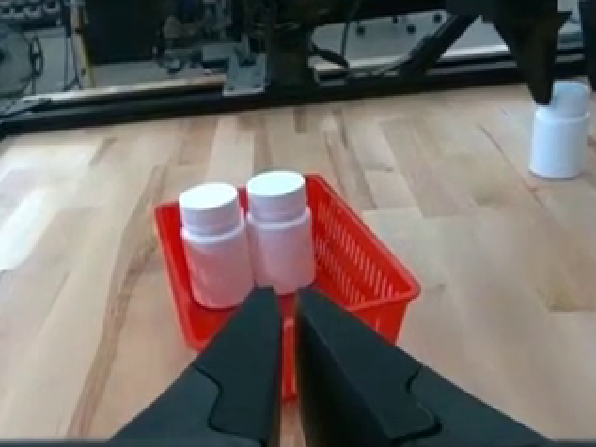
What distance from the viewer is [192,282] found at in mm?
383

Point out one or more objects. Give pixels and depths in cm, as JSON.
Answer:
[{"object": "basket", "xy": [358, 267], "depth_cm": 35.6}]

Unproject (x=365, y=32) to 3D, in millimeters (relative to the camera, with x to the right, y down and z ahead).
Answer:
(117, -339, 1089)

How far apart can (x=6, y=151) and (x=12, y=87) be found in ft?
10.015

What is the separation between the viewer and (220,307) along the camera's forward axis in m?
0.385

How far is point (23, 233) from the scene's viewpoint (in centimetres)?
51.0

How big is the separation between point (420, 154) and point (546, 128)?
11.3 cm

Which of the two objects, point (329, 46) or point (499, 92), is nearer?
point (499, 92)

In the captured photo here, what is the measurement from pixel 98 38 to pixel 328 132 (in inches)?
24.62

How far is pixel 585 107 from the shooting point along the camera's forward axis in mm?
501

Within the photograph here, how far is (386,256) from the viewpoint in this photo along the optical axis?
1.059 ft

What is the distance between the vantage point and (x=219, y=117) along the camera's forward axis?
72.1 centimetres

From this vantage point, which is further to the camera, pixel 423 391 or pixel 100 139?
pixel 100 139

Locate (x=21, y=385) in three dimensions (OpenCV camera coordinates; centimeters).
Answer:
(-16.6, 9.8, 35.1)

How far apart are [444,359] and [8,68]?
11.700 feet

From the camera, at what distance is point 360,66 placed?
76.7 centimetres

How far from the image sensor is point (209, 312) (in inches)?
14.95

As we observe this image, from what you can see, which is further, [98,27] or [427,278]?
[98,27]
